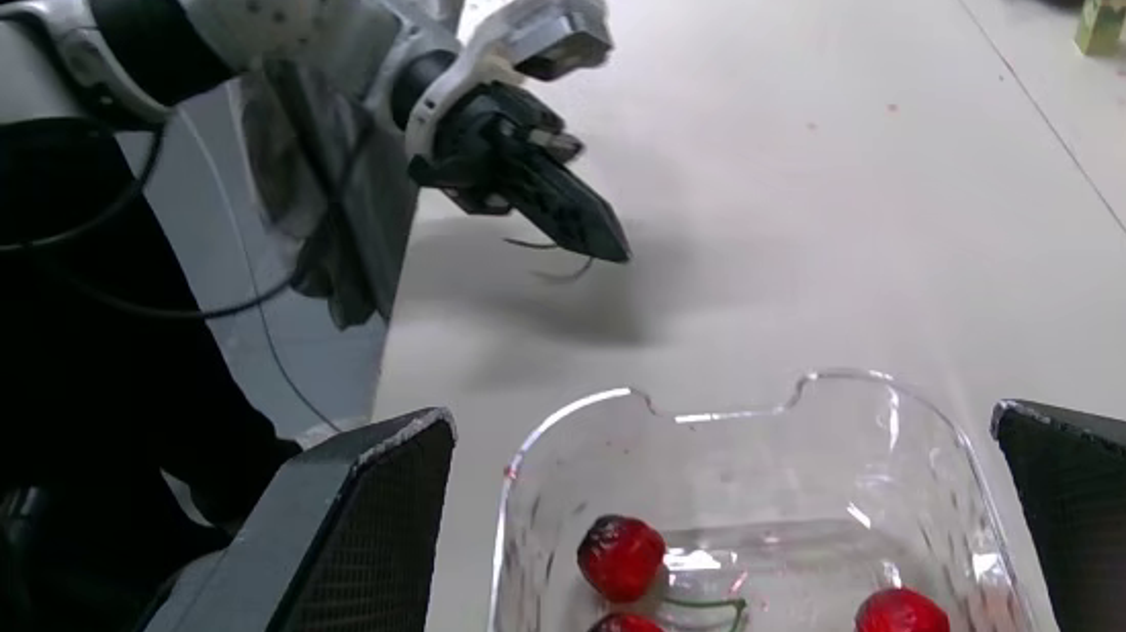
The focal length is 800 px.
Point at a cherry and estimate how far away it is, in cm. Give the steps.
Pixel: (621, 551)
Opposite edges: (586, 534), (654, 579)
Size in the image = √((654 − 586)² + (579 − 534)²) = 82 px
Real size ≈ 3.1 cm
Distance from the camera = focal length × real size / size in the image = 800 × 3.1 / 82 = 30.2 cm
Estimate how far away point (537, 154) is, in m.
0.390
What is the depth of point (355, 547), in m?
0.069
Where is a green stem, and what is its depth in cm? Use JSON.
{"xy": [740, 602], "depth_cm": 29.9}
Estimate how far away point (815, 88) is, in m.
0.534
